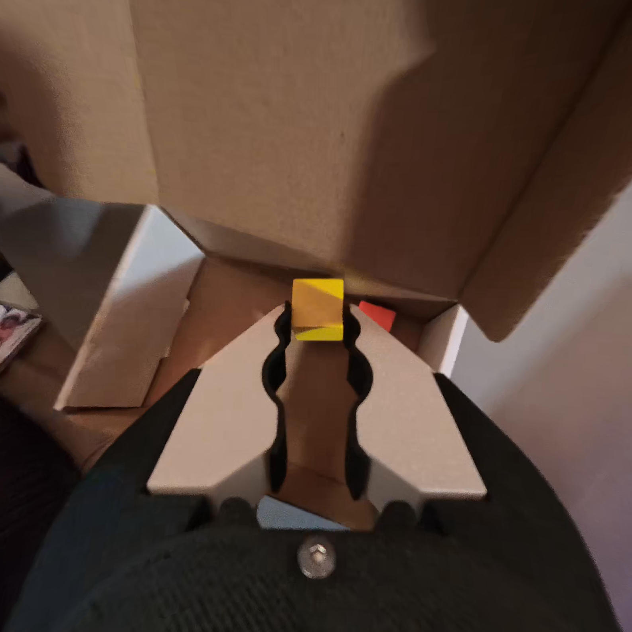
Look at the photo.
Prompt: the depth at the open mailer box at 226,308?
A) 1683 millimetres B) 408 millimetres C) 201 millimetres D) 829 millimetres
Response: C

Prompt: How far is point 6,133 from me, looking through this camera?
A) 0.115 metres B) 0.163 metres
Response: B

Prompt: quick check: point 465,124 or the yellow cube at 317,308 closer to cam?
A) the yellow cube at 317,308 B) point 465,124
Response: B

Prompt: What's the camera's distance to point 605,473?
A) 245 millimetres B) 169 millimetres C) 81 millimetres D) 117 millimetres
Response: B

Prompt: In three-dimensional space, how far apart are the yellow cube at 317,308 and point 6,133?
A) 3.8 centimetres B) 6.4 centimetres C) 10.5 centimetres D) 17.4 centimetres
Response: D

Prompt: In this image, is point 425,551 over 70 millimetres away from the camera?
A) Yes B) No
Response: B

